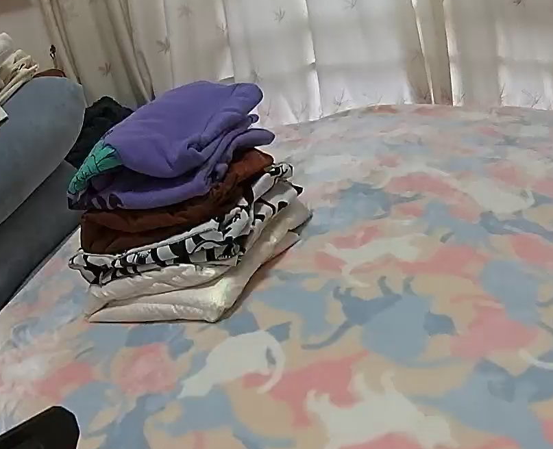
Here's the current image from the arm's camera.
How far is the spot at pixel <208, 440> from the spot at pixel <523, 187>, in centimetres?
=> 64.7 centimetres
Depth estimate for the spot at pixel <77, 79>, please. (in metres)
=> 1.543 metres
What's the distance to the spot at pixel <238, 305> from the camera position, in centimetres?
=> 54.8 centimetres
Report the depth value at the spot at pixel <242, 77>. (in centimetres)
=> 148.8 centimetres
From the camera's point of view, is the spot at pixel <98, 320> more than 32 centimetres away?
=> yes
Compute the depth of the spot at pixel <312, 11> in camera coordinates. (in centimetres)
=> 128.8 centimetres
